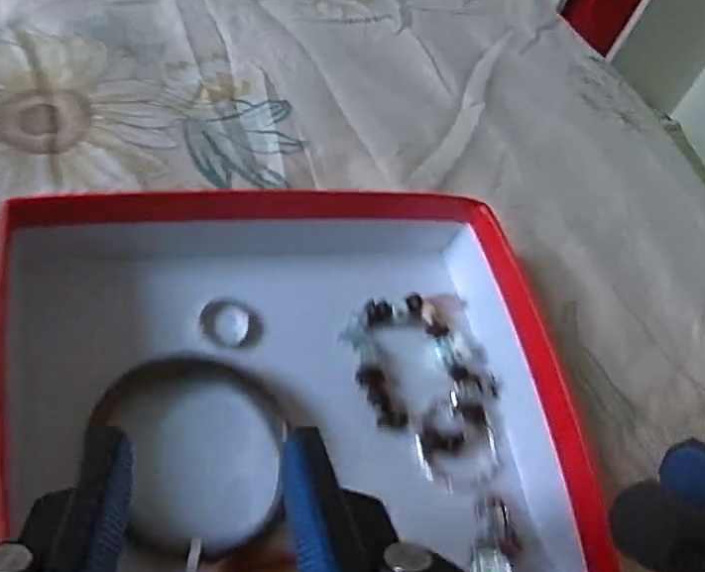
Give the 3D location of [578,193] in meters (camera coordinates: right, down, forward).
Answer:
(0.149, -0.058, 0.373)

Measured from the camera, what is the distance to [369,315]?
25.4 cm

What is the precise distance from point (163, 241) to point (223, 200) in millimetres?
29

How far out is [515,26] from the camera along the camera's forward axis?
1.716 feet

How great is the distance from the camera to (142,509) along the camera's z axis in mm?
181

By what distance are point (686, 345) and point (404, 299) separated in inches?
8.03

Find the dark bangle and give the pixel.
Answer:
[185,456]

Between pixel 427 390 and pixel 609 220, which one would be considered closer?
pixel 427 390

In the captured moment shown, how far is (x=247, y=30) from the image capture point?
1.158 ft

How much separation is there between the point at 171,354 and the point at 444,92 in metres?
0.259

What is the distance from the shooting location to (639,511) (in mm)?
127

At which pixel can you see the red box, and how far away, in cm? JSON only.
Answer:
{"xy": [527, 314], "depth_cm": 25.1}

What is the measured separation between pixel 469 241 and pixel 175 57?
0.187 metres

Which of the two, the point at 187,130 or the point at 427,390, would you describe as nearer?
the point at 427,390

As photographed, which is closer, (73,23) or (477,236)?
(477,236)

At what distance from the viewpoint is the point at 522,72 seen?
17.75 inches

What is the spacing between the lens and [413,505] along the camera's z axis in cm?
22.1

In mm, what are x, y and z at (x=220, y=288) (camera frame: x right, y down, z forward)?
(-52, 1, 236)

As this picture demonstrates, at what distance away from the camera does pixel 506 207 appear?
336 millimetres
